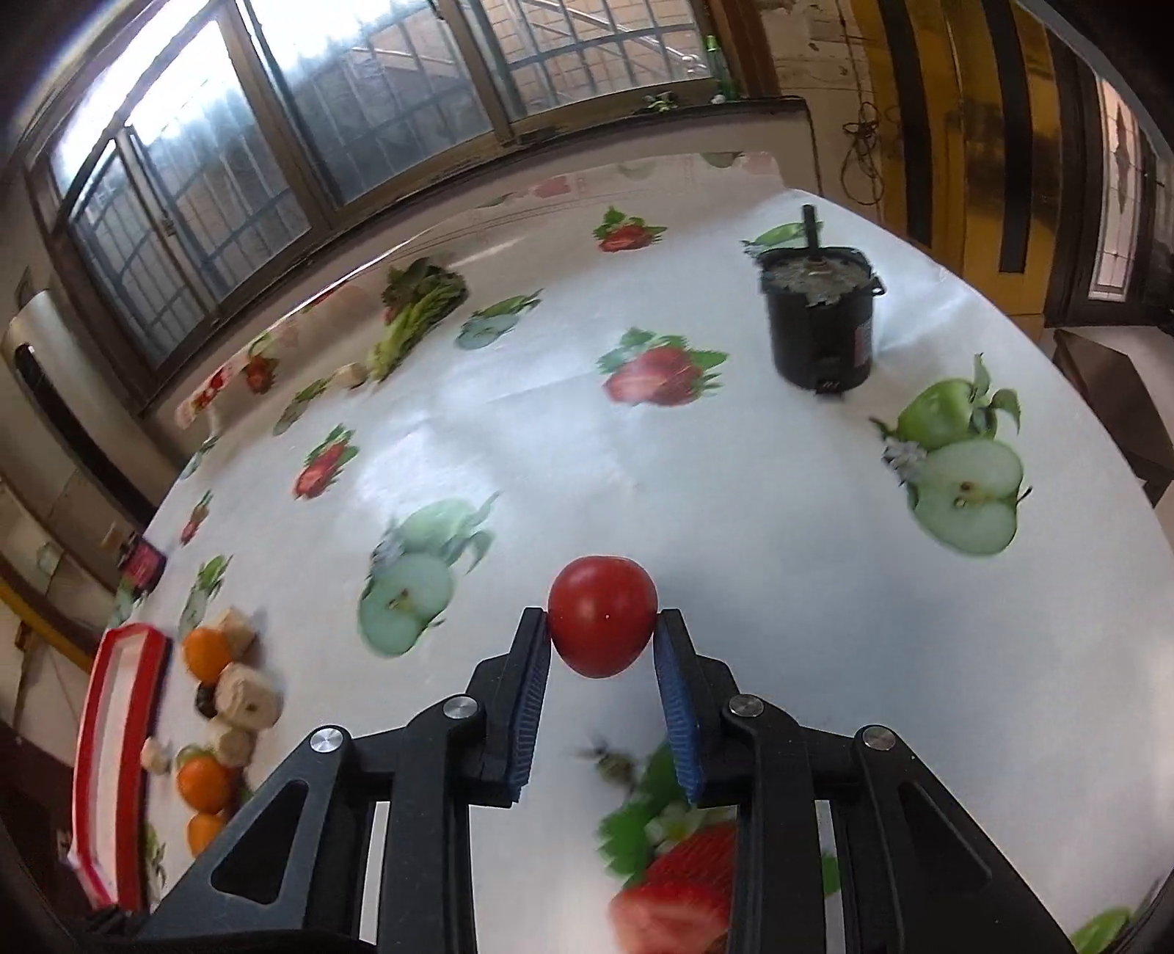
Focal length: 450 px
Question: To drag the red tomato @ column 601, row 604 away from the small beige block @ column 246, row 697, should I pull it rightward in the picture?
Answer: Yes

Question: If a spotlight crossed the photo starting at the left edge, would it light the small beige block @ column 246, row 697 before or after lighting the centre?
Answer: Before

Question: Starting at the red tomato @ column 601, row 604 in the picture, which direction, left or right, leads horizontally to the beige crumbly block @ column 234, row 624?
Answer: Left

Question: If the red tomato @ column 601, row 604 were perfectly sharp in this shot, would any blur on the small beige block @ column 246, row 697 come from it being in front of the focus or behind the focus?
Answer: Behind the focus

